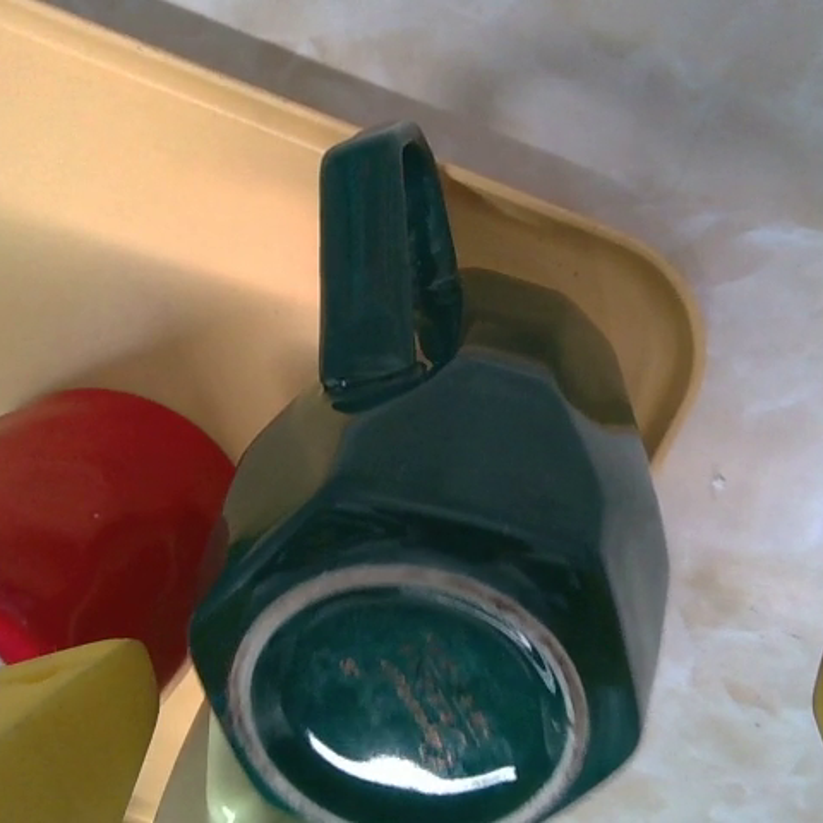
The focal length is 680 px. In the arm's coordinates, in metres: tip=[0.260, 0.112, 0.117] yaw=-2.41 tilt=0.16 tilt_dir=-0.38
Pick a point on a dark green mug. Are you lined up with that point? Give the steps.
Dark green mug: at (448, 566)
Going straight down, the gripper lands at: (486, 673)
Error right in the image ≈ -0.003 m
Error up in the image ≈ 0.022 m
Image right, in the arm's axes = (cos(yaw), sin(yaw)) = (cos(-2.41), sin(-2.41)) = (-0.744, -0.668)
Image up, in the arm's axes = (-sin(yaw), cos(yaw)) = (0.668, -0.744)
Move = error right * image right + error up * image up = -0.003 * (-0.744, -0.668) + 0.022 * (0.668, -0.744) = (0.017, -0.014) m
Target = tip + move = (0.260, 0.112) + (0.017, -0.014) = (0.277, 0.098) m
Length of the move = sqrt(0.017^2 + (-0.014)^2) = 0.022 m
Lined up (within 0.02 m)? 0.022 >= 0.02, so no
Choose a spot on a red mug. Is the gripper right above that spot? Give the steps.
Red mug: at (54, 496)
Going straight down, the gripper lands at: (486, 673)
Error right in the image ≈ -0.099 m
Error up in the image ≈ 0.002 m
Image right, in the arm's axes = (cos(yaw), sin(yaw)) = (cos(-2.41), sin(-2.41)) = (-0.744, -0.668)
Image up, in the arm's axes = (-sin(yaw), cos(yaw)) = (0.668, -0.744)
Move = error right * image right + error up * image up = -0.099 * (-0.744, -0.668) + 0.002 * (0.668, -0.744) = (0.075, 0.065) m
Target = tip + move = (0.260, 0.112) + (0.075, 0.065) = (0.335, 0.177) m
Length of the move = sqrt(0.075^2 + 0.065^2) = 0.099 m
Lined up (within 0.02 m)? 0.099 >= 0.02, so no
